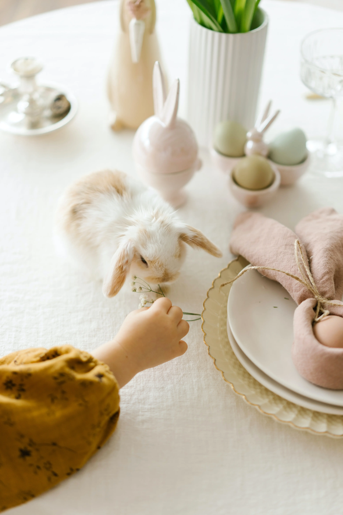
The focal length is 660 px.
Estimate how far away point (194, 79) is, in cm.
83.4
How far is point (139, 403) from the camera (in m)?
0.622
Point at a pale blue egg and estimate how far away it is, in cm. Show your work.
Location: (288, 148)
Endpoints: (271, 160), (305, 136)
Span in the image = sqrt((305 - 271)^2 + (160 - 136)^2) = 42 px
Actual span: about 5.0 cm
Depth = focal length * actual span / span in the image = 660 * 5.0 / 42 = 78.6 cm
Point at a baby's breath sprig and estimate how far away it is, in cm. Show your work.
Location: (147, 289)
Endpoints: (130, 283), (199, 320)
Span in the image = sqrt((199 - 130)^2 + (320 - 283)^2) = 78 px
Actual span: about 8.2 cm
Depth = focal length * actual span / span in the image = 660 * 8.2 / 78 = 69.4 cm
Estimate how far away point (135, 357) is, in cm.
61.1
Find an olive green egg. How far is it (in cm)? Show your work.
Location: (253, 173)
Endpoints: (233, 171), (274, 174)
Span in the image = sqrt((274 - 233)^2 + (174 - 171)^2) = 41 px
Actual span: about 4.8 cm
Depth = focal length * actual span / span in the image = 660 * 4.8 / 41 = 77.3 cm
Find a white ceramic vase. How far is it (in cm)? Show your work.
Location: (224, 76)
Endpoints: (202, 146), (259, 9)
Span in the image = sqrt((259 - 202)^2 + (146 - 9)^2) = 148 px
Actual span: about 18.2 cm
Depth = focal length * actual span / span in the image = 660 * 18.2 / 148 = 81.2 cm
